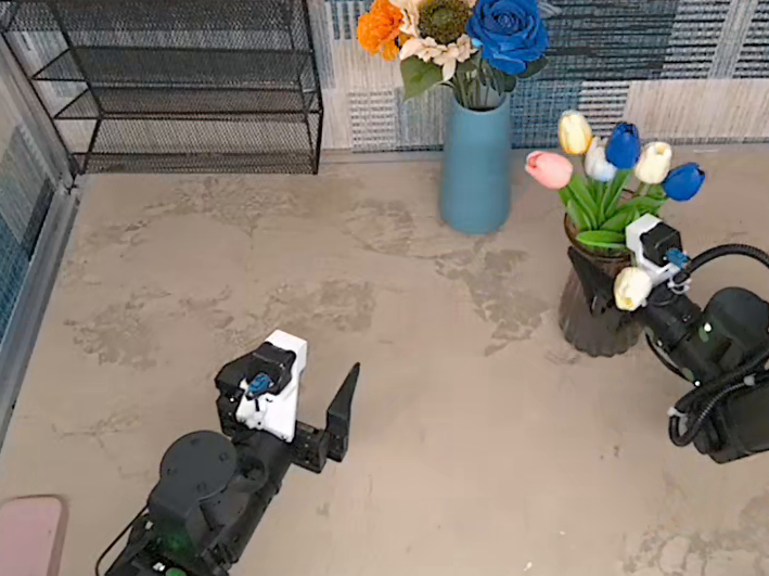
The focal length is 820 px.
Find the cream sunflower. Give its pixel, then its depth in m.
(437, 17), 0.780 m
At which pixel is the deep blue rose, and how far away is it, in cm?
(512, 25), 70.6 cm
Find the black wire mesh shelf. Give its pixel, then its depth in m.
(169, 52), 1.130 m
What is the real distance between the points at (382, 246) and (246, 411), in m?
0.455
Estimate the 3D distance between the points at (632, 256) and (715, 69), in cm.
49.9
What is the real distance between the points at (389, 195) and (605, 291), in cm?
43.3
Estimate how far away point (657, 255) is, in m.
0.787
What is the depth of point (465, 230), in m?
1.148
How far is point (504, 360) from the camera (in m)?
1.025
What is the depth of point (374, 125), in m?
1.240
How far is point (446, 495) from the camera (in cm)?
90.7
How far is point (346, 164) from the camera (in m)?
1.244
